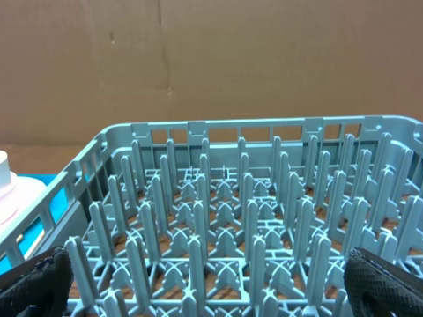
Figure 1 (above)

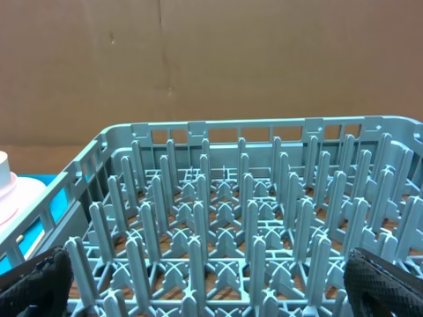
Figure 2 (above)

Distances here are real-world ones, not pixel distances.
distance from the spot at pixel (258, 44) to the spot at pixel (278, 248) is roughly 37.4 centimeters
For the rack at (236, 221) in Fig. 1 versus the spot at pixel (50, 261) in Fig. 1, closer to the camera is the spot at pixel (50, 261) in Fig. 1.
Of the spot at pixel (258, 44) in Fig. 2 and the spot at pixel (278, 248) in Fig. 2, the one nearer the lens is the spot at pixel (278, 248) in Fig. 2.
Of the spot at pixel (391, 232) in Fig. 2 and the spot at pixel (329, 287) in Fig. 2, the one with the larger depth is the spot at pixel (391, 232) in Fig. 2.
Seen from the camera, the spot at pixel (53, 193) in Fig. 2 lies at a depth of 29.6 centimeters.
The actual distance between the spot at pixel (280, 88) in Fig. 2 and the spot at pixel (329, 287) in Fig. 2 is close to 38.3 centimeters.
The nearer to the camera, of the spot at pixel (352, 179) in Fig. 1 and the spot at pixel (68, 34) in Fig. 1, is the spot at pixel (352, 179) in Fig. 1.
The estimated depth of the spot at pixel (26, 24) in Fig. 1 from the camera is 55.2 centimeters.
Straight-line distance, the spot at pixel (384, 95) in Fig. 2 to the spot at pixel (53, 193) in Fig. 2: 58.2 centimeters.
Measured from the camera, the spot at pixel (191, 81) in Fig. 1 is 57.0 centimeters away.
